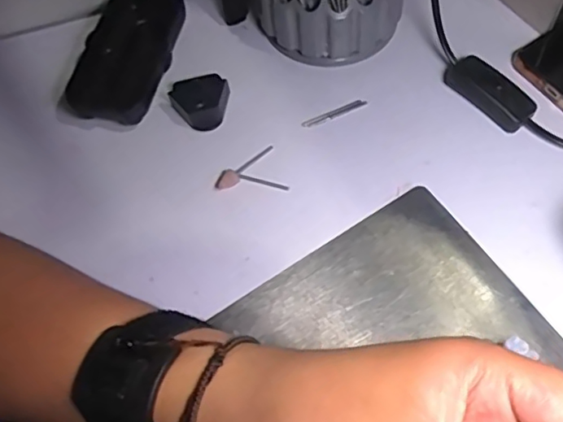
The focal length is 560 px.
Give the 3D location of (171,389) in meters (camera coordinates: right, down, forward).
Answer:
(-0.041, 0.068, 0.216)

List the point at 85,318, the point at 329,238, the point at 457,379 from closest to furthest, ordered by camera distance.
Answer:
the point at 457,379 < the point at 85,318 < the point at 329,238

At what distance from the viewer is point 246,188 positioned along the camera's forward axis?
14.05 inches

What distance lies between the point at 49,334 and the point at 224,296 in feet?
0.34

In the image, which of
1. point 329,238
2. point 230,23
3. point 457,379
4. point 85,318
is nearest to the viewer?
point 457,379

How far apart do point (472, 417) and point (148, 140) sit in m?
0.27

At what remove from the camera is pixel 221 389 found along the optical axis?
207 mm

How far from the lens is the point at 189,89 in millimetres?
387

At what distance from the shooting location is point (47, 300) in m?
0.25

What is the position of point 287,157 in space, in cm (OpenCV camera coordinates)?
(0.5, -3.5, 36.5)

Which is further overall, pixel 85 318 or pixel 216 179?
pixel 216 179

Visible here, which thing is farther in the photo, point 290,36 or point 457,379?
point 290,36

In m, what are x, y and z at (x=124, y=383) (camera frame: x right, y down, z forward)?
(-0.058, 0.065, 0.214)

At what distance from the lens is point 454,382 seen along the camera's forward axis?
0.18 meters

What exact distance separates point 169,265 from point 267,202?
0.228ft

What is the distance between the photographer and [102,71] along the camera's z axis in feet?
1.27

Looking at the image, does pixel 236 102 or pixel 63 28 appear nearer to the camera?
pixel 236 102

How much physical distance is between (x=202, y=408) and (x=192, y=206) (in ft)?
0.53

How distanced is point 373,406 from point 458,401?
0.095 feet

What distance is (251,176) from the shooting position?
0.36 m

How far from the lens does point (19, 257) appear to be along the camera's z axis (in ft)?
0.91

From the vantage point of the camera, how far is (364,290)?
1.036 feet
